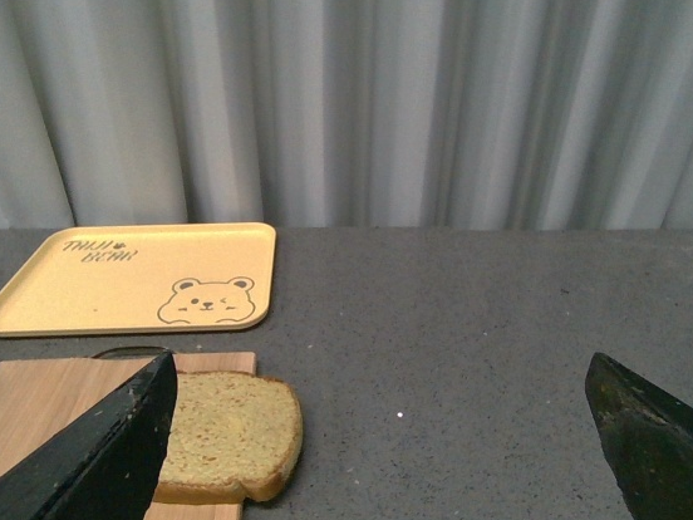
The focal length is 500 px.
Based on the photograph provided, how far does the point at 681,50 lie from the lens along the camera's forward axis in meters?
0.610

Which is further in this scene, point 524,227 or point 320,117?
point 524,227

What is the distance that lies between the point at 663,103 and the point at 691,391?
379mm

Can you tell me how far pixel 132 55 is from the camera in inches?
23.55

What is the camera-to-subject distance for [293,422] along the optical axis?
0.384 m

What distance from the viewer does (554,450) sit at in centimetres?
40.0

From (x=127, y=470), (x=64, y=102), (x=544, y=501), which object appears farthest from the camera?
(x=64, y=102)

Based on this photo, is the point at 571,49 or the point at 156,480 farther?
the point at 571,49

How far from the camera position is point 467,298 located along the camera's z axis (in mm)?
583

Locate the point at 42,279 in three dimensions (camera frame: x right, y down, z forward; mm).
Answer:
(-377, 24, 603)

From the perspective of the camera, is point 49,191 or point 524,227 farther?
point 524,227

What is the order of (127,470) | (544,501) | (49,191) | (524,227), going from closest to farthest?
(127,470)
(544,501)
(49,191)
(524,227)

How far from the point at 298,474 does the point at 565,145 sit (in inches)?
21.79

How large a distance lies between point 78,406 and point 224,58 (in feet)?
1.404

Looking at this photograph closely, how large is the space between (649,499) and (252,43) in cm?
65.9

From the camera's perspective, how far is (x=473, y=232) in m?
0.732

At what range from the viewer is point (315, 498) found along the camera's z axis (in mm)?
361

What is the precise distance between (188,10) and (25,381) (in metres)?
0.445

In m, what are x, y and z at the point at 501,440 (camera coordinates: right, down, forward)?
(0.125, 0.145, 0.407)

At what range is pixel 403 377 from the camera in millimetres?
468

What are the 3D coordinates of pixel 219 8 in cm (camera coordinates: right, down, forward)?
(-15.1, -29.8, 57.9)

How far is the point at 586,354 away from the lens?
0.499 meters

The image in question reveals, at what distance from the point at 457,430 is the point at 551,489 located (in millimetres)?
79
